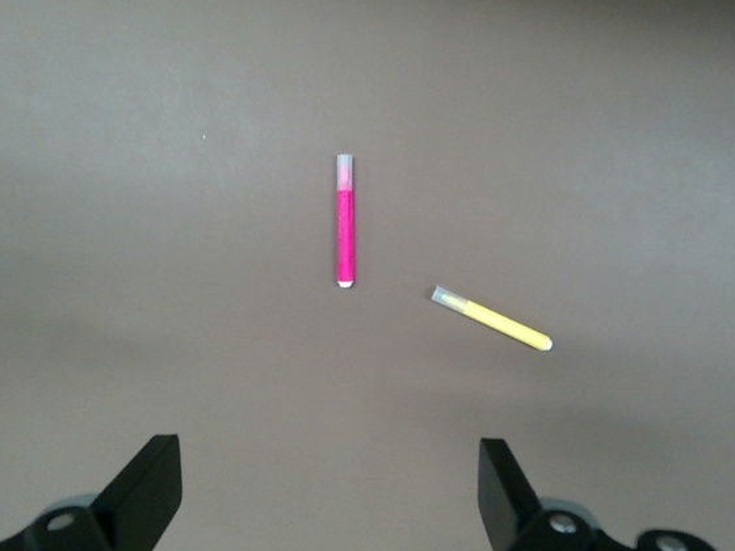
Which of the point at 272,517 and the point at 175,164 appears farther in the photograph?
the point at 272,517

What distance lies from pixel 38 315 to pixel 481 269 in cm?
47.3

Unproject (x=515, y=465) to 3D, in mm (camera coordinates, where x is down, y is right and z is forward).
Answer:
(48, 37, 129)

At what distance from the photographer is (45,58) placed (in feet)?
1.67

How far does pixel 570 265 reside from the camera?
1.706 ft

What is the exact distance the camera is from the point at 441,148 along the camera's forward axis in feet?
1.67

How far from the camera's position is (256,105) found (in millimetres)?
510

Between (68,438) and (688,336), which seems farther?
(68,438)

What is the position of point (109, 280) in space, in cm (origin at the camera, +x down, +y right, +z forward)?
(0.5, -27.3, 53.7)

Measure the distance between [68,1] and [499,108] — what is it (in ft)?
1.46

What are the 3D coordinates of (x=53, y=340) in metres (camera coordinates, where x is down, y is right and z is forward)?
(0.070, -0.340, 0.547)

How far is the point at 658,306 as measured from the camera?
0.52m

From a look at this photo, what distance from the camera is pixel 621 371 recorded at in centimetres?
53.2

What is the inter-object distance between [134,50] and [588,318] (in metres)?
0.54

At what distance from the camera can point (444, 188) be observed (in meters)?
0.51

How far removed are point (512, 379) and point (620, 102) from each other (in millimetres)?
301

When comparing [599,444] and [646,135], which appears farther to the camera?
[599,444]

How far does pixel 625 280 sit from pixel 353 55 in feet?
1.18

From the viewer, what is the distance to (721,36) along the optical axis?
488 millimetres

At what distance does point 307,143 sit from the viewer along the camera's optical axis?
513 mm

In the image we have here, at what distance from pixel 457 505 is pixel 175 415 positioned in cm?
32.3
